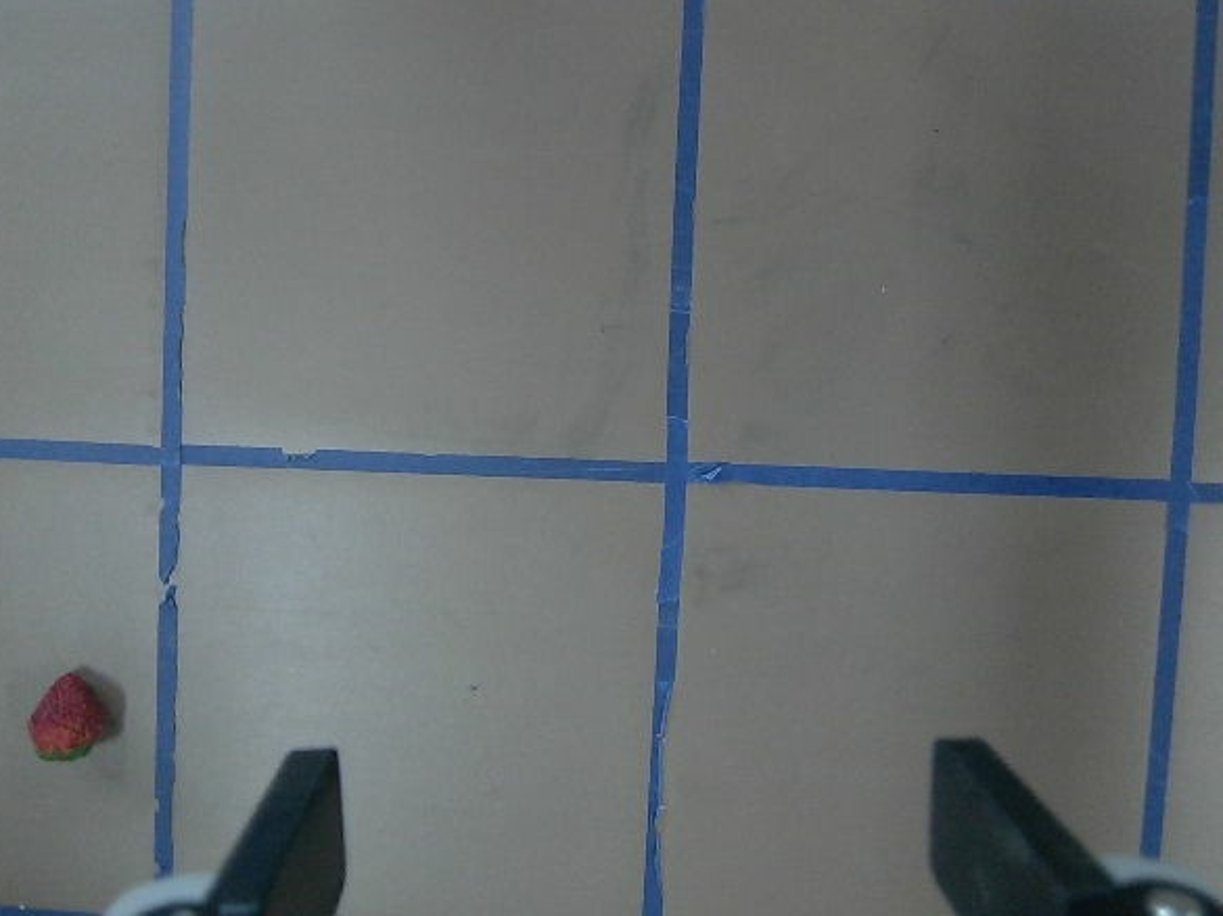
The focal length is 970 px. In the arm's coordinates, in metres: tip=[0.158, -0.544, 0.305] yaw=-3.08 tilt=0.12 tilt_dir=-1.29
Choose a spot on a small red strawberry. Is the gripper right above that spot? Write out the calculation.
Small red strawberry: pixel (67, 718)
Spot straight below the gripper: (607, 545)
Gap right in the image ≈ -0.258 m
Gap up in the image ≈ -0.075 m
Image right, in the arm's axes = (cos(yaw), sin(yaw)) = (cos(-3.08), sin(-3.08)) = (-0.998, -0.062)
Image up, in the arm's axes = (-sin(yaw), cos(yaw)) = (0.062, -0.998)
Move = gap right × image right + gap up × image up = -0.258 × (-0.998, -0.062) + (-0.075) × (0.062, -0.998) = (0.253, 0.091) m
New position = tip + move = (0.158, -0.544) + (0.253, 0.091) = (0.411, -0.453) m
Length of the move = √(0.253² + 0.091²) = 0.269 m
Lined up (within 0.02 m)? 0.269 ≥ 0.02, so no
